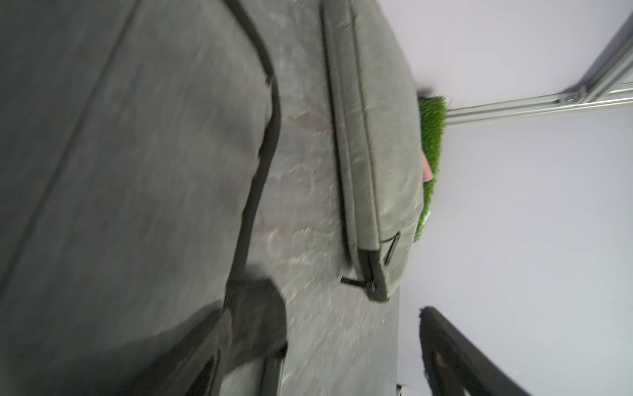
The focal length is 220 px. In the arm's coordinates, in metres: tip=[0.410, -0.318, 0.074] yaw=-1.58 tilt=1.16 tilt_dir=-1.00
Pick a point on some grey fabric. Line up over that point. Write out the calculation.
Grey fabric: at (115, 279)
Going straight down, the gripper lands at: (249, 302)
Gap right in the picture ≈ -0.055 m
Gap up in the picture ≈ 0.025 m
Picture right, in the arm's axes = (cos(yaw), sin(yaw)) = (cos(-1.58), sin(-1.58)) = (-0.009, -1.000)
Picture up, in the arm's axes = (-sin(yaw), cos(yaw)) = (1.000, -0.009)
Move = gap right · picture right + gap up · picture up = -0.055 · (-0.009, -1.000) + 0.025 · (1.000, -0.009) = (0.025, 0.055) m
New position = tip + move = (0.410, -0.318) + (0.025, 0.055) = (0.435, -0.263) m
Length of the move = √(0.025² + 0.055²) = 0.060 m
Lined up before the move (within 0.02 m)? 0.060 ≥ 0.02, so no
